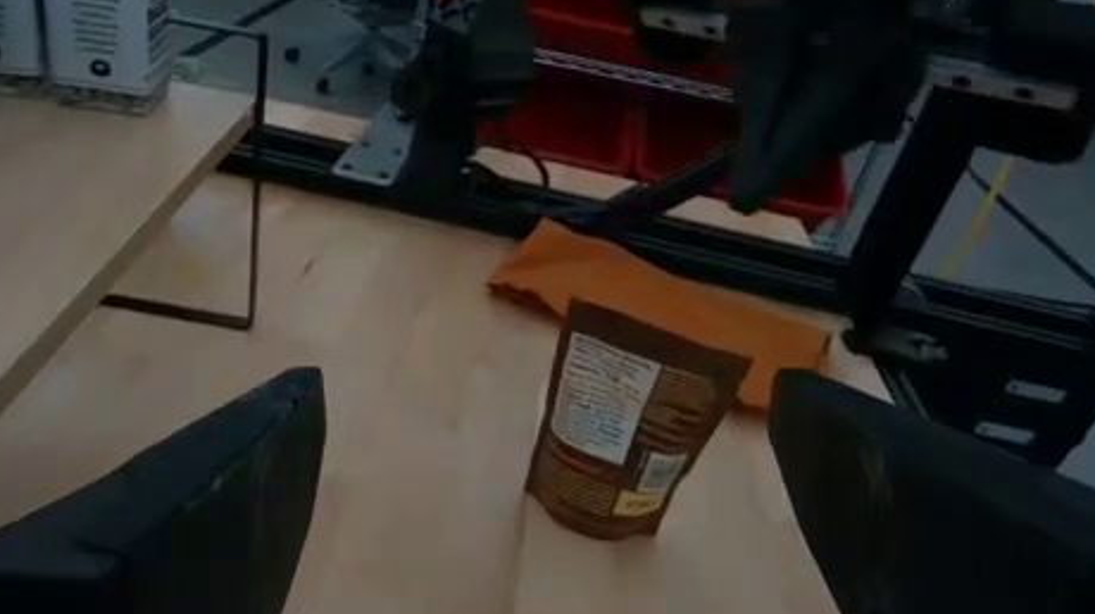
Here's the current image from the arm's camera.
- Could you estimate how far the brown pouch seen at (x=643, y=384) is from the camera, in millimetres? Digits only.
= 337
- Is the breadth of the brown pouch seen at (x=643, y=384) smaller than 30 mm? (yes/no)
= no
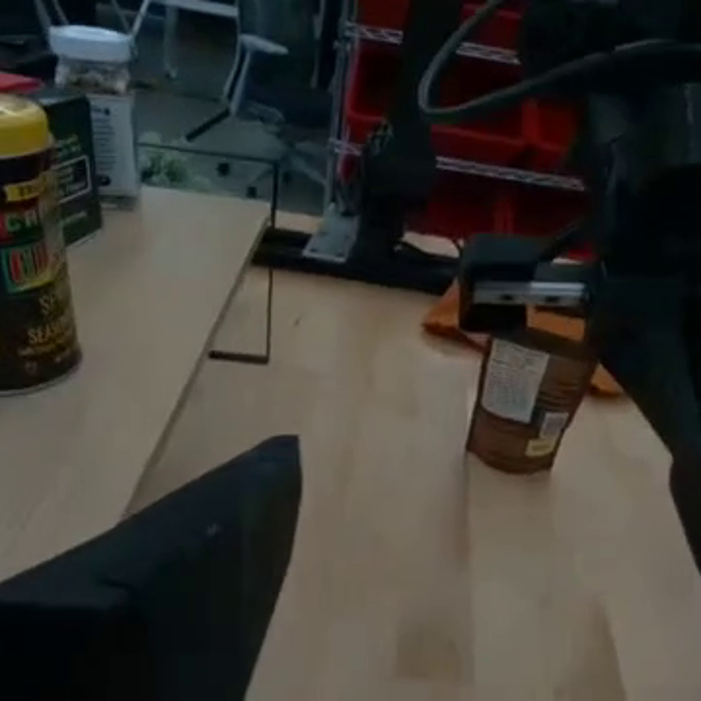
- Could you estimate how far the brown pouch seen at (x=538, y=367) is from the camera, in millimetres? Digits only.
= 444
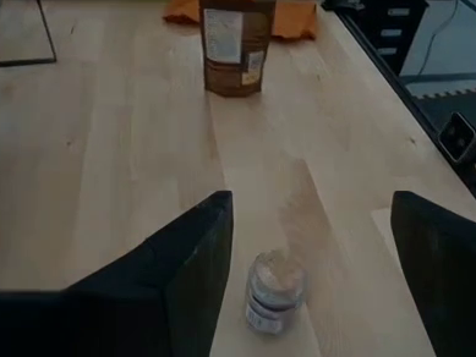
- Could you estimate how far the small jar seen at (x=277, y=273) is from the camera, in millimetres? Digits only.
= 255
